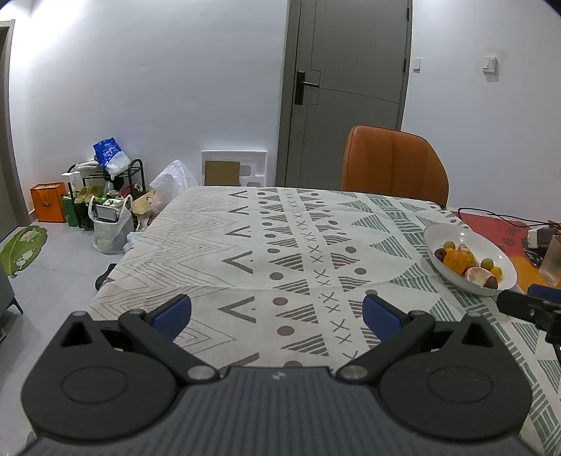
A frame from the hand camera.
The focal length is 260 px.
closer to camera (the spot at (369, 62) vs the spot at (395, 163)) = The spot at (395, 163)
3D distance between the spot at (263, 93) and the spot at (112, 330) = 177 cm
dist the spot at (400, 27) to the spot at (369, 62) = 43 cm
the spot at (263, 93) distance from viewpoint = 155 cm
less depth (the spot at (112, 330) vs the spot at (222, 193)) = The spot at (112, 330)
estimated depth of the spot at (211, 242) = 41 cm
